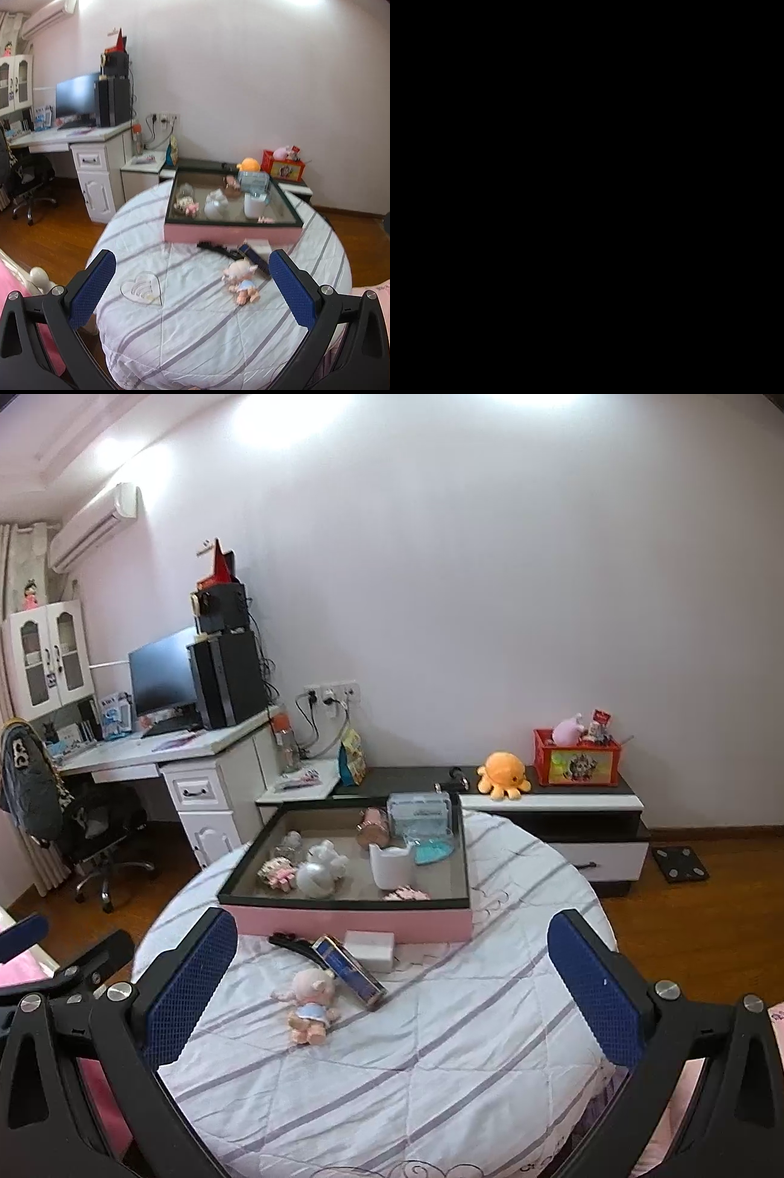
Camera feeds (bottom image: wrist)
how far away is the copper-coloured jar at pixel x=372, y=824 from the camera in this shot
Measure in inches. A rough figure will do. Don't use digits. twenty inches
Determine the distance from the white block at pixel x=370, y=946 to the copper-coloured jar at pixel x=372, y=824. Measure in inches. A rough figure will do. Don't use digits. eight inches
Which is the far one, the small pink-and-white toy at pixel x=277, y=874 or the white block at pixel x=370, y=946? the small pink-and-white toy
